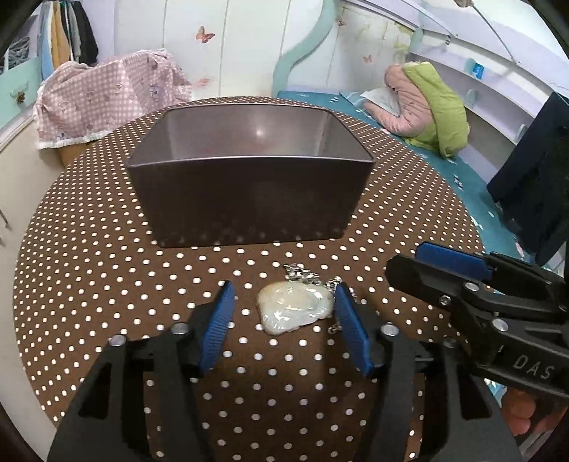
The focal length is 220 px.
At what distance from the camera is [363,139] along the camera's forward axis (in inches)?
12.08

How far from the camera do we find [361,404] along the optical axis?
3.50 inches

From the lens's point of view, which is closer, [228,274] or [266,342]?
[266,342]

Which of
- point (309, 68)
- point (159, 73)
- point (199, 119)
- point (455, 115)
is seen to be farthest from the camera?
point (309, 68)

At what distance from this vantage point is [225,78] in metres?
1.22

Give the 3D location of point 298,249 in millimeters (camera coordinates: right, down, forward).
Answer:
(10, 13, 156)

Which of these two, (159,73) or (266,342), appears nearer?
(266,342)

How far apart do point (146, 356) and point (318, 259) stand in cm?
12.1

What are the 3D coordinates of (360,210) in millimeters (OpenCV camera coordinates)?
(69, -18, 193)

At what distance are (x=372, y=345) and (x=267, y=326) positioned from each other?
0.199 feet

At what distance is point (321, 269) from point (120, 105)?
89.0 cm

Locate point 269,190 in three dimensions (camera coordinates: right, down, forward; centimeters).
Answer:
(-0.8, -2.2, 12.0)

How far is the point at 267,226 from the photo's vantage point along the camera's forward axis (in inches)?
5.63

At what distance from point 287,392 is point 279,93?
1624 millimetres

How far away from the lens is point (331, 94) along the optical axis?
1.50 m

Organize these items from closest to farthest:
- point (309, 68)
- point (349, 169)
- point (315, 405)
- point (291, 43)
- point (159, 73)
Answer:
point (315, 405), point (349, 169), point (159, 73), point (291, 43), point (309, 68)

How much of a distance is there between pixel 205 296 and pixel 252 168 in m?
0.08

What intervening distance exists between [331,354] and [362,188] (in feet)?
0.33

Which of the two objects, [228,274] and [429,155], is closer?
[228,274]

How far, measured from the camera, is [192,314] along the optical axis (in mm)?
84

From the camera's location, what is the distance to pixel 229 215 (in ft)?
0.43

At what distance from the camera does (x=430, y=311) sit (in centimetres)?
13.0

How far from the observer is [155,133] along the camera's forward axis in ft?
0.42
